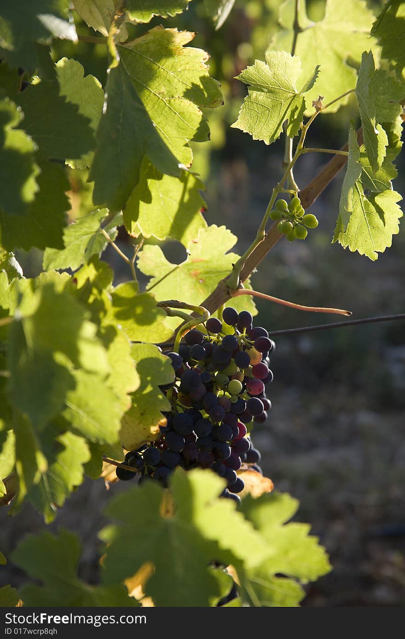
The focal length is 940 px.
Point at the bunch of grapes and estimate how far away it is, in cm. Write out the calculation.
Pixel: (212, 404)
Endpoints: (166, 485), (251, 314)
Apparent size = √((251 − 166)² + (485 − 314)²) = 191 px
Actual size ≈ 15.8 cm
Depth = focal length × actual size ÷ apparent size = 940 × 15.8 ÷ 191 = 77.8 cm
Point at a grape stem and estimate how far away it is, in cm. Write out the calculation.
Pixel: (288, 303)
Endpoints: (234, 291), (349, 315)
Apparent size = √((349 − 234)² + (315 − 291)²) = 117 px
Actual size ≈ 10.0 cm
Depth = focal length × actual size ÷ apparent size = 940 × 10.0 ÷ 117 = 80.3 cm
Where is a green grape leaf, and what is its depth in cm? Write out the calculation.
Pixel: (176, 538)
Endpoints: (107, 550), (250, 525)
Apparent size = √((250 − 107)² + (550 − 525)²) = 145 px
Actual size ≈ 9.1 cm
Depth = focal length × actual size ÷ apparent size = 940 × 9.1 ÷ 145 = 59.0 cm
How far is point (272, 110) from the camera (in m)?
0.80
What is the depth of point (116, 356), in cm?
64.3
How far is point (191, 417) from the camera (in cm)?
76.6
